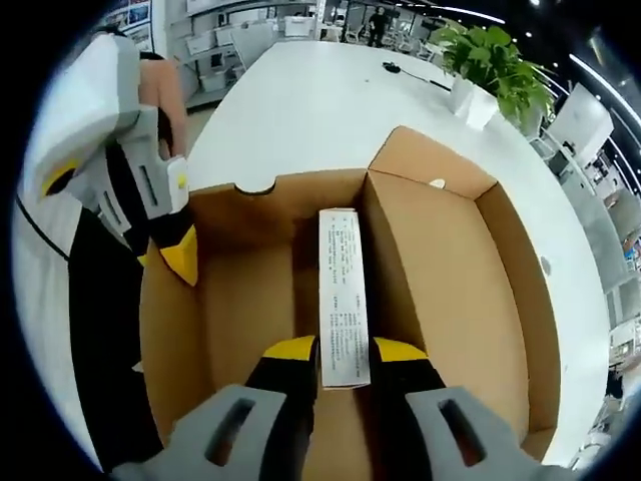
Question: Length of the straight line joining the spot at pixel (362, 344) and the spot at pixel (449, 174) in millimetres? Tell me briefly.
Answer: Somewhere around 152 millimeters.

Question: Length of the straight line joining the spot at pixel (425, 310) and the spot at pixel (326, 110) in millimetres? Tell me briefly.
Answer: Somewhere around 390 millimeters.

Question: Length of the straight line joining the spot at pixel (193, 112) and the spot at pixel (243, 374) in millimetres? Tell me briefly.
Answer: Somewhere around 2575 millimeters.

